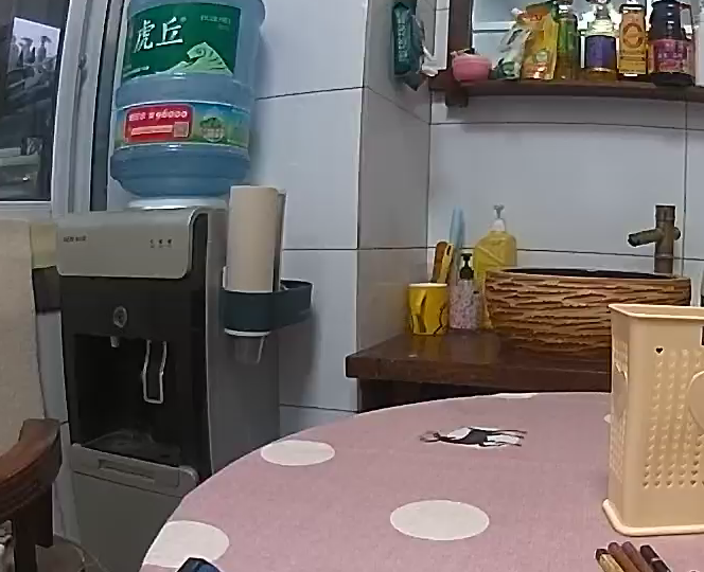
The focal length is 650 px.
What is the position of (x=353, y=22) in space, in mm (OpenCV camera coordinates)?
(-15, -493, 1154)

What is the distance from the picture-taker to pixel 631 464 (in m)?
0.388

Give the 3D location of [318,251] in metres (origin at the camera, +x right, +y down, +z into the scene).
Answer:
(-0.062, -0.064, 1.204)

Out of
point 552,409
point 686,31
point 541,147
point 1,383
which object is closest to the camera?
point 552,409

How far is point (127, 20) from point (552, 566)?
111.8cm

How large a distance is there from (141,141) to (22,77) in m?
0.338

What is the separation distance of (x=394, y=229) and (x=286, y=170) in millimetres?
266

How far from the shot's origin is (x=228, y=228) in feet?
3.358

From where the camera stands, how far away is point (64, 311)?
109.3 cm

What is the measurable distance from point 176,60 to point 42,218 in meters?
0.379

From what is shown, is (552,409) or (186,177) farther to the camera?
(186,177)

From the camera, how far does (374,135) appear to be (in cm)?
122.3

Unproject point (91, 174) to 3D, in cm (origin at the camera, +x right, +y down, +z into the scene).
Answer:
(-53.0, -23.3, 122.8)

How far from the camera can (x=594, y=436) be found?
616 millimetres

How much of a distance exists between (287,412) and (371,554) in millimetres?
876

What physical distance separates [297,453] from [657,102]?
1164 mm

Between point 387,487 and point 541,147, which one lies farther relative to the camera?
point 541,147

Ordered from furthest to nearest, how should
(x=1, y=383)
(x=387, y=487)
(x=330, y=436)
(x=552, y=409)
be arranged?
(x=1, y=383) → (x=552, y=409) → (x=330, y=436) → (x=387, y=487)

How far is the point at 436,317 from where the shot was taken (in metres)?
1.358

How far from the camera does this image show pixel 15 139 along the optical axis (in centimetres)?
110.5

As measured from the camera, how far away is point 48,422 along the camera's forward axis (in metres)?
0.629

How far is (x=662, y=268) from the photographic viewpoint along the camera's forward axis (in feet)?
4.083
